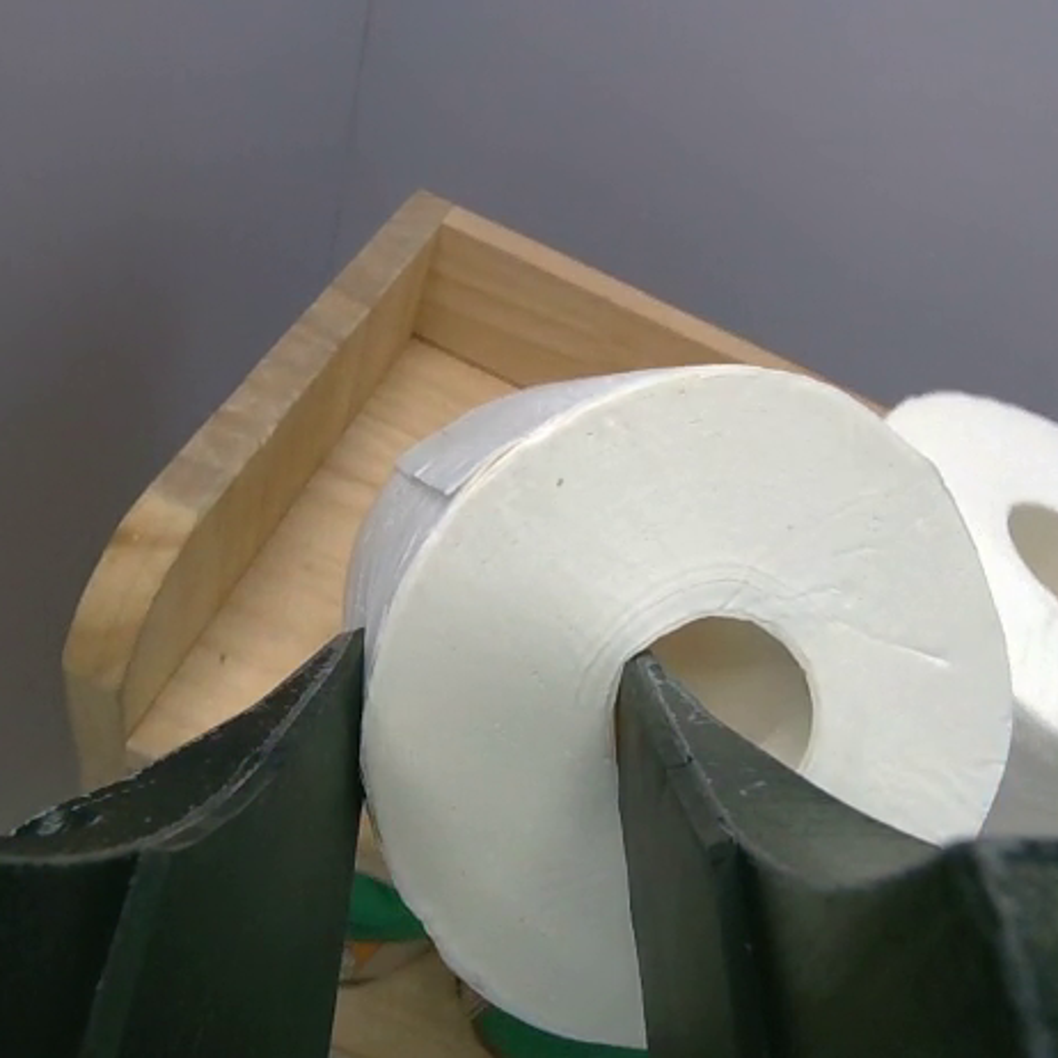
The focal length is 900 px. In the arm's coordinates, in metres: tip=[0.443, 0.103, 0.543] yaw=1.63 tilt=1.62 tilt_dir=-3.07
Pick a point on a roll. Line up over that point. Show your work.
Roll: pixel (724, 516)
Going straight down, the gripper lands at: (499, 661)
Offset right in the picture ≈ 0.022 m
Offset up in the picture ≈ 0.007 m
Picture right, in the arm's axes = (cos(yaw), sin(yaw)) = (cos(1.63), sin(1.63)) = (-0.059, 0.998)
Picture up, in the arm's axes = (-sin(yaw), cos(yaw)) = (-0.998, -0.059)
Move = offset right × picture right + offset up × picture up = 0.022 × (-0.059, 0.998) + 0.007 × (-0.998, -0.059) = (-0.008, 0.022) m
Target = tip + move = (0.443, 0.103) + (-0.008, 0.022) = (0.435, 0.125) m
Distance to move = √((-0.008)² + 0.022²) = 0.023 m
Lined up already (within 0.02 m)? 0.023 ≥ 0.02, so no
